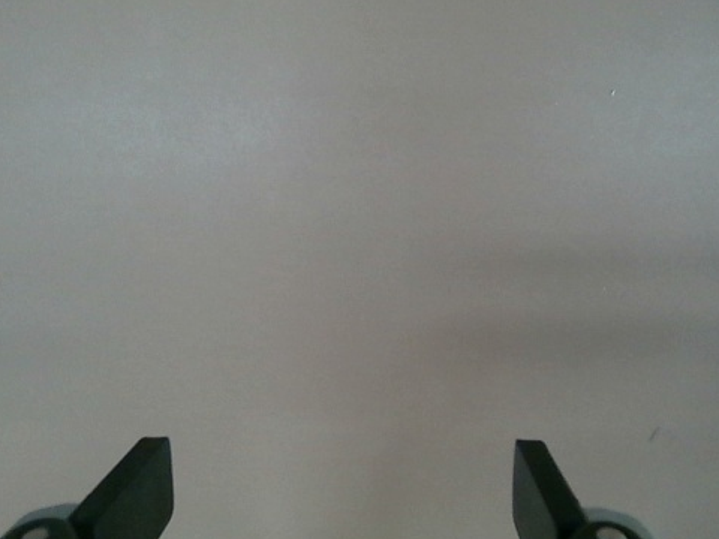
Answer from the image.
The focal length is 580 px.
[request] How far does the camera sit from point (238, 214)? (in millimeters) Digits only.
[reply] 611
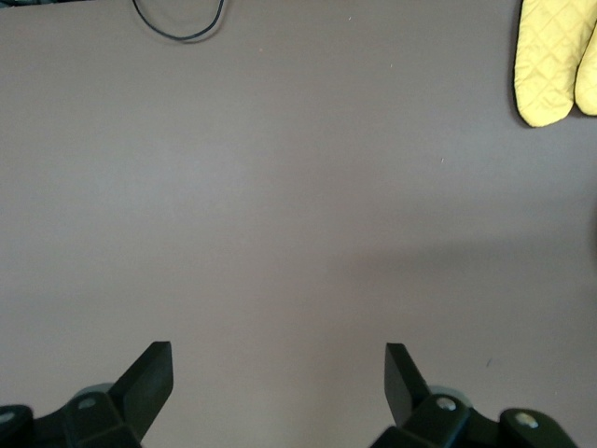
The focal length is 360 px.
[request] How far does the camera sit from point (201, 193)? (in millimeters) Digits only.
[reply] 623
